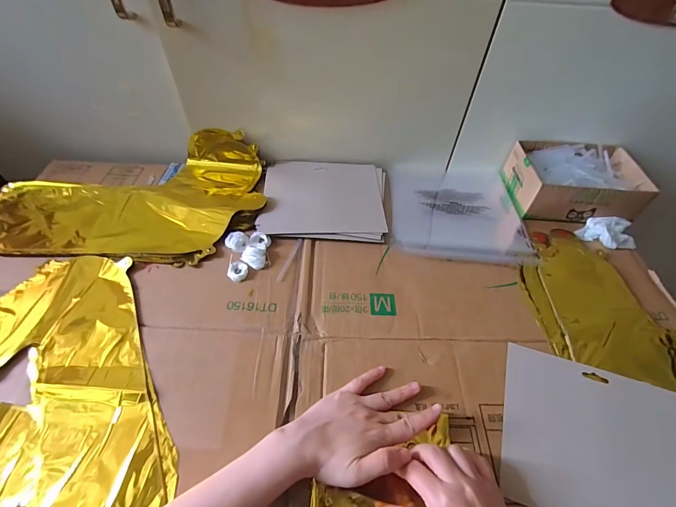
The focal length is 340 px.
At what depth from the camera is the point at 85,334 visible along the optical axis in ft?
1.345

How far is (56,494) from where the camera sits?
12.52 inches

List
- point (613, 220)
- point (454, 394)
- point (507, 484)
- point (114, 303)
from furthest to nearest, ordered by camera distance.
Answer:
point (613, 220) → point (114, 303) → point (454, 394) → point (507, 484)

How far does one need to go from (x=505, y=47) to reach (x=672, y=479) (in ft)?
1.875

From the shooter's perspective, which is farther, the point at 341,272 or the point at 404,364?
the point at 341,272

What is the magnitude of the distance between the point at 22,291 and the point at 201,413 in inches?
11.90

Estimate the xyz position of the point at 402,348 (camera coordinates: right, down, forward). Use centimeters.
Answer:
(7.8, 11.5, 42.0)

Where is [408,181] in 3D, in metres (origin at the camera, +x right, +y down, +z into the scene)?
(0.141, -0.144, 0.685)

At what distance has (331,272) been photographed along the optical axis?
1.601 feet

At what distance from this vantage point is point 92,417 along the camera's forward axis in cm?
35.9

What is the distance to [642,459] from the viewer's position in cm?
35.9

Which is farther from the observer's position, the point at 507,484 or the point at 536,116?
the point at 536,116

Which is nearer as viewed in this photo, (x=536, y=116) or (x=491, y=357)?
(x=491, y=357)

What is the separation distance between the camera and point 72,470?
329mm

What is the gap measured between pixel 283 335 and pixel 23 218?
0.462 m

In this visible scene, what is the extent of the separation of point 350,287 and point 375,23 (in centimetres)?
42.0

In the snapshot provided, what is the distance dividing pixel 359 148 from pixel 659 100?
19.42 inches

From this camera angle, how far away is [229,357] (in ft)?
1.321

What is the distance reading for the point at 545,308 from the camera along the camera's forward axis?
1.515 feet

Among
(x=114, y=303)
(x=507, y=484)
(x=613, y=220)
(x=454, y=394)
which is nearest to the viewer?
(x=507, y=484)

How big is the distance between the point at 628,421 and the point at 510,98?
19.04 inches

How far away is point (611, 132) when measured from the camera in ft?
1.953

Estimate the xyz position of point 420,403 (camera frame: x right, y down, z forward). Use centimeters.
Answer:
(9.2, 16.8, 38.4)
